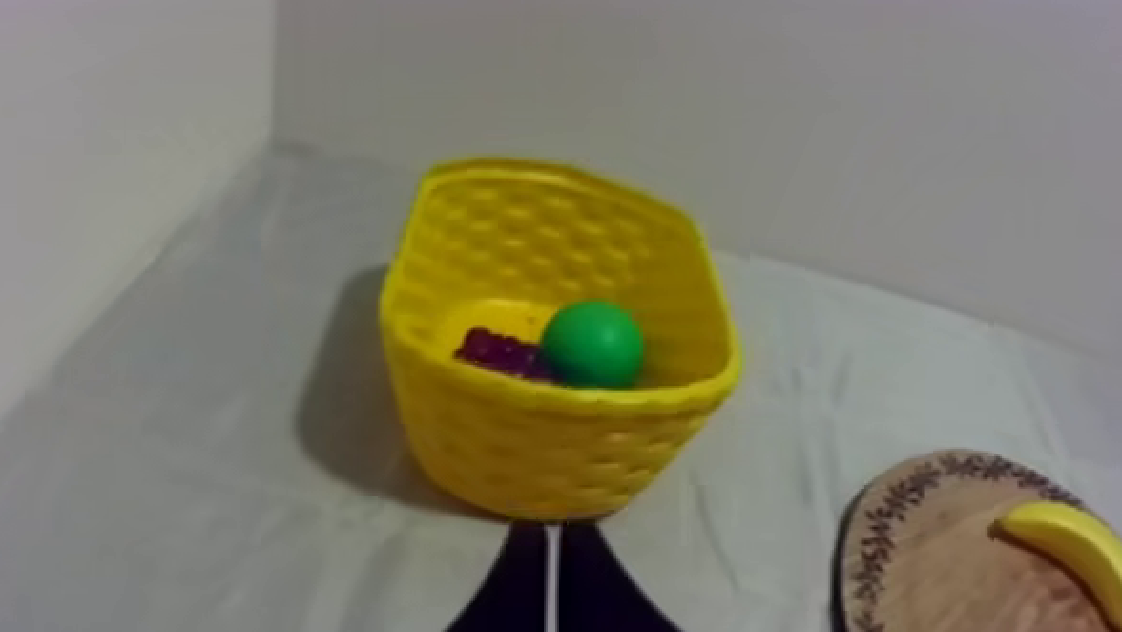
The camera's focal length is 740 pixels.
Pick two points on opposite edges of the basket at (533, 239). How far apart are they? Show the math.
True span ≈ 17.3 cm
Edge pixels: (384, 285), (713, 406)
Apparent span = √((713 - 384)² + (406 - 285)²) = 351 px
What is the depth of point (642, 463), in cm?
36.9
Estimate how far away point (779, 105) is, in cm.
60.5
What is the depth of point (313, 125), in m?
0.705
